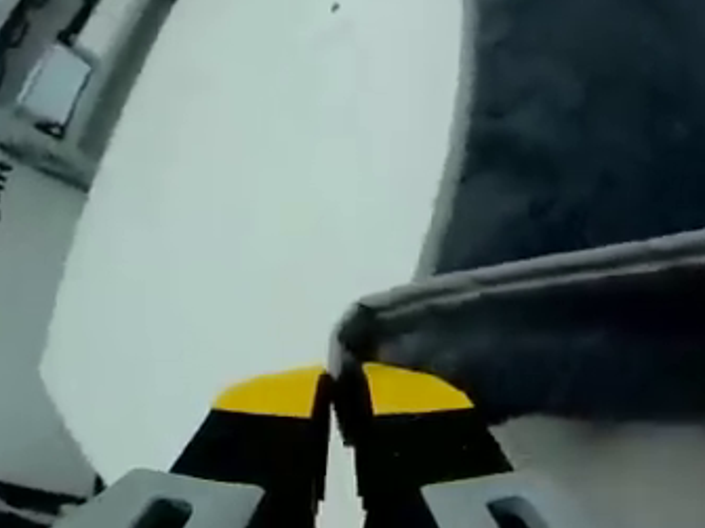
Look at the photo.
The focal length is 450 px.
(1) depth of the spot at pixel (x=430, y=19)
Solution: ~26 cm
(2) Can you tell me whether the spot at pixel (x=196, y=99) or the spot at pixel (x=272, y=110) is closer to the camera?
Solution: the spot at pixel (x=272, y=110)
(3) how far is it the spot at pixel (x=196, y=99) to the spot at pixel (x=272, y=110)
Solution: ~19 cm
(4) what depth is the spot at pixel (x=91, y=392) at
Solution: ~46 cm
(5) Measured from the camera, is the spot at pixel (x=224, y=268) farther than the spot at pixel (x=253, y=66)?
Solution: nope
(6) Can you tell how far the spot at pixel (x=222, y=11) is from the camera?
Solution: ~57 cm
